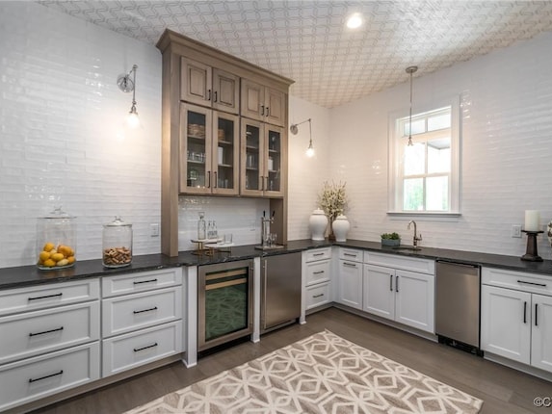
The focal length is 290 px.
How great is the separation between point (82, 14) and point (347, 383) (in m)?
3.68

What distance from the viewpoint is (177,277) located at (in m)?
2.45

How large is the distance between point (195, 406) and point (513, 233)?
125 inches

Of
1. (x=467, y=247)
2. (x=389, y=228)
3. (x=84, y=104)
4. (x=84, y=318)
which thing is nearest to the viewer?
(x=84, y=318)

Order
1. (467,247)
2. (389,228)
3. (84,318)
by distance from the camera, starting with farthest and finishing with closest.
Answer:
(389,228)
(467,247)
(84,318)

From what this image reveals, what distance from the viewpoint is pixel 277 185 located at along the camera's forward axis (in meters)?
3.52

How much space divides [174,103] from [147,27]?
68 cm

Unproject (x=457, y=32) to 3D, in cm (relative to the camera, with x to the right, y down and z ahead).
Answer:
(167, -161, 256)

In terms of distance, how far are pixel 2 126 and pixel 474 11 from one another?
3.81m

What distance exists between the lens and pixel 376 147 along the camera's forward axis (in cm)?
393

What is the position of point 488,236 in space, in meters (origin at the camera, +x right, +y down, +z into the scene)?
(2.22, 0.31, 2.89)

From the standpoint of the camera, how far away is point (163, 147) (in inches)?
114

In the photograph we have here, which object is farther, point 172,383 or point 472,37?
point 472,37

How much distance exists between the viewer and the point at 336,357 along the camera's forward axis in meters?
2.52

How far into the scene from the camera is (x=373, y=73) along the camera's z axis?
338cm

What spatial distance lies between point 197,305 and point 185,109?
5.93 ft

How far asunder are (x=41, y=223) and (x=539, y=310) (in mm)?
3969

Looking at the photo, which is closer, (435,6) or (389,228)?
(435,6)

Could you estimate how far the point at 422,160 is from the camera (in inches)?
139

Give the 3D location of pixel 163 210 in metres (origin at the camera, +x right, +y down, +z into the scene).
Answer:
(-1.12, 0.03, 2.88)

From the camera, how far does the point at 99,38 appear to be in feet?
8.53

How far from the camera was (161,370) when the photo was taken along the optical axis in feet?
7.85
